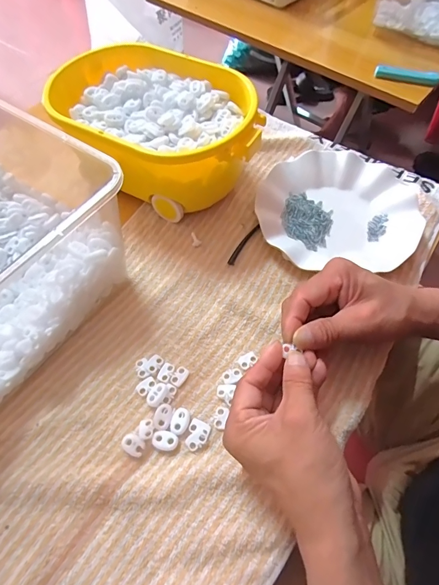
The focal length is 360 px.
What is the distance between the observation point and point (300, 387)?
0.258 m

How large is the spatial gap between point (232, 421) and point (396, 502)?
0.703ft

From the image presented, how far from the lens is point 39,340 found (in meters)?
0.306

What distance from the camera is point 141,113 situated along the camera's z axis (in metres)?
0.399

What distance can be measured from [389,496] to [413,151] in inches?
50.77

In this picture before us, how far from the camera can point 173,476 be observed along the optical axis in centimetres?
29.1

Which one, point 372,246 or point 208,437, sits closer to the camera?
point 208,437

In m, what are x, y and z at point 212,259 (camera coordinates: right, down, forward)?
(-0.008, -0.037, 0.402)

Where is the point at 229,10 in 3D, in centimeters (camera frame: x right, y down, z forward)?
(2.0, -54.4, 68.6)

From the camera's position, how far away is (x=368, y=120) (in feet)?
4.010

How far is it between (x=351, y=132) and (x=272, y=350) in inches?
47.70

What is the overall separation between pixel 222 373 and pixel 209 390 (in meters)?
0.020

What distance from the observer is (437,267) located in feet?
3.287

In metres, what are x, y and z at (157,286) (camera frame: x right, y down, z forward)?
(-0.067, -0.006, 0.384)

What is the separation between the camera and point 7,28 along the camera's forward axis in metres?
1.696

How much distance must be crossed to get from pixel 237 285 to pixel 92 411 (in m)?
0.187

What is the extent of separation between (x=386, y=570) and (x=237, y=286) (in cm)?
29.4

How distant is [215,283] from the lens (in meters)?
0.382

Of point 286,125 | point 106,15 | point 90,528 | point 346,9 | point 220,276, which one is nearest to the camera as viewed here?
point 90,528

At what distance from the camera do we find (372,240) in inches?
16.16

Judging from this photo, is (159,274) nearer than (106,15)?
Yes

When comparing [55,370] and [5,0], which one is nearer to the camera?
[55,370]

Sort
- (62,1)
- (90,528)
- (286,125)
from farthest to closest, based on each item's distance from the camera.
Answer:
(62,1), (286,125), (90,528)
